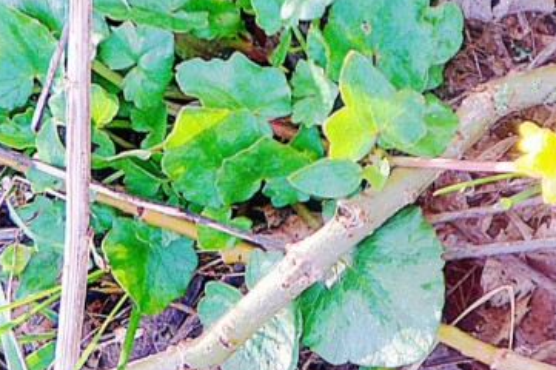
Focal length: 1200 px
Prompt: The glossy green leaf at [381, 298], length end to end (inches)? Digits only.
Response: 1.7

Prompt: please estimate depth for the glossy green leaf at [381, 298]
Give it in inches. Digits only.
Response: 11.9

